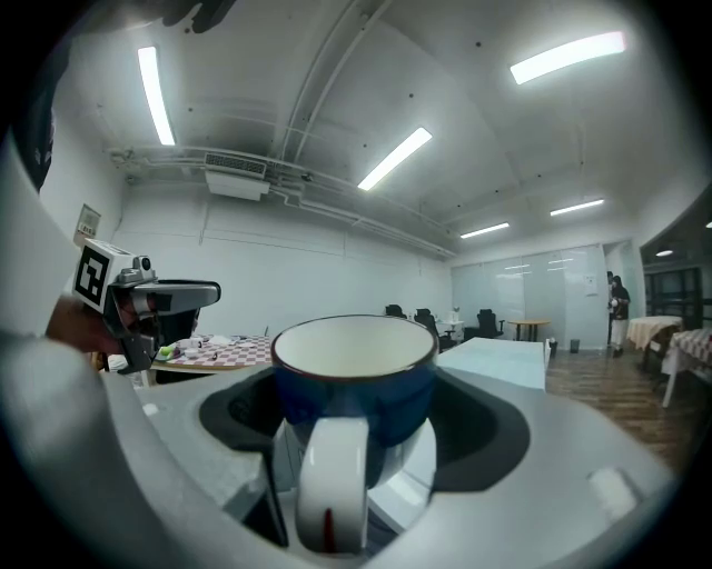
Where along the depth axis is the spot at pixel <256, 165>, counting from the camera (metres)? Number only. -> 1.93
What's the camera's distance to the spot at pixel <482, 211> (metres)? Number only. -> 4.04
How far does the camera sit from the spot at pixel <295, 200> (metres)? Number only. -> 2.79
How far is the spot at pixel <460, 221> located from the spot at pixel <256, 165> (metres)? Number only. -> 5.55
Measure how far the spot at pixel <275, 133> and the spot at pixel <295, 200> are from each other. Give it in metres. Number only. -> 1.18
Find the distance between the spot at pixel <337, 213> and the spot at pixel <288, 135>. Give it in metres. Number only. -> 1.58
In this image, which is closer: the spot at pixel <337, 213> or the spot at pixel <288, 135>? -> spot at pixel <288, 135>
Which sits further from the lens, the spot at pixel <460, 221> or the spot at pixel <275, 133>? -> spot at pixel <460, 221>
